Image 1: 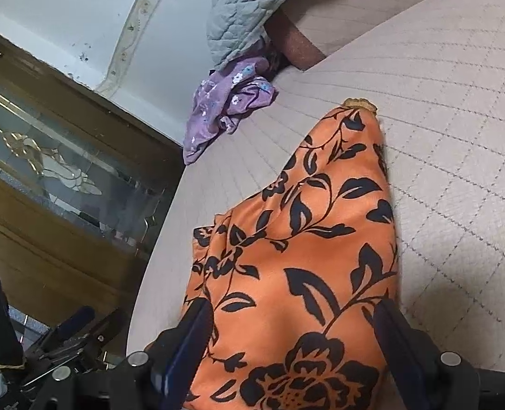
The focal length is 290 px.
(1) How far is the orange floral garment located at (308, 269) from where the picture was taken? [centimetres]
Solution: 17.9
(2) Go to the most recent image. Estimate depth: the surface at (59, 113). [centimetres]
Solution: 108.2
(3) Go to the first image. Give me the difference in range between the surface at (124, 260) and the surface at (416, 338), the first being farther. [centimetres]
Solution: 105.8
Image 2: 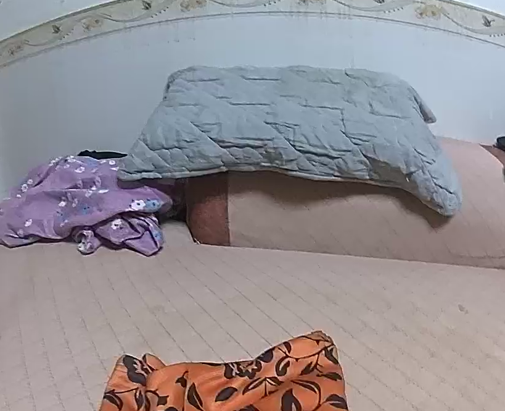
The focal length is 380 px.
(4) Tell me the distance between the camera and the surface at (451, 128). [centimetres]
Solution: 93.9
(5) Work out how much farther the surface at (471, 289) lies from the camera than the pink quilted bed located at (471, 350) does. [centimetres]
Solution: 16.4
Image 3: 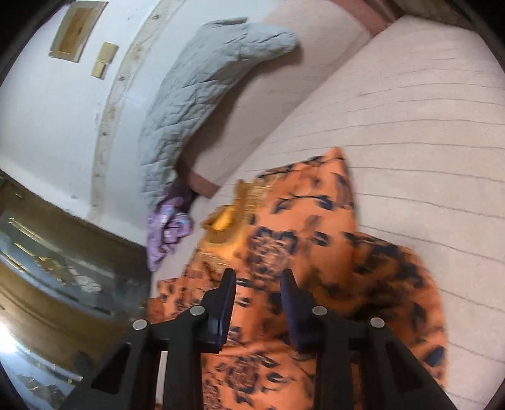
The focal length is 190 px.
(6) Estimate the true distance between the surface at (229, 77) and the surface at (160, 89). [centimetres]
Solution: 37.7
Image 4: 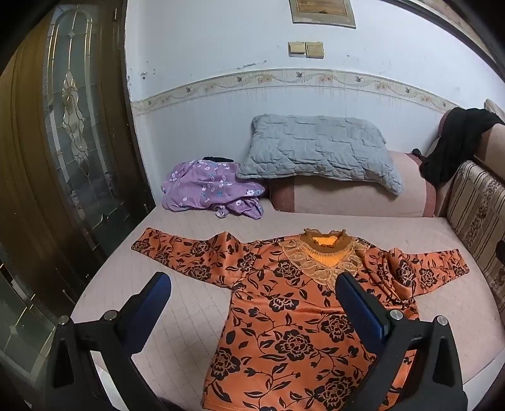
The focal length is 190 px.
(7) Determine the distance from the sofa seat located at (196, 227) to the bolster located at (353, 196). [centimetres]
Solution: 62.1
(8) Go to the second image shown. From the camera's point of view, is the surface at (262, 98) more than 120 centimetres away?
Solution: no
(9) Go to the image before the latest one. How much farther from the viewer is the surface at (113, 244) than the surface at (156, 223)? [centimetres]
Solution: 47.5
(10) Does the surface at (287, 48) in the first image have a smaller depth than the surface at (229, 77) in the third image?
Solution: no
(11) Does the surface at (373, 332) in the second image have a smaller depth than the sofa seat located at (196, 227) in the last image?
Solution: yes
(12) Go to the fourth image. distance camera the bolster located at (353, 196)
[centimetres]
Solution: 69.5
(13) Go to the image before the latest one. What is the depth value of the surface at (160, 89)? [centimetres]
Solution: 52.4
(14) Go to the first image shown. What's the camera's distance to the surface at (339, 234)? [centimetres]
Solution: 19.4
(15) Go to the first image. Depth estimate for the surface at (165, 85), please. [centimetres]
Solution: 120.9
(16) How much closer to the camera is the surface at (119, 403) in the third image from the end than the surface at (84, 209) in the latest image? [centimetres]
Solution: 41.6
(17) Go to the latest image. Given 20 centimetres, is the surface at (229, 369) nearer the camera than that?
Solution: no
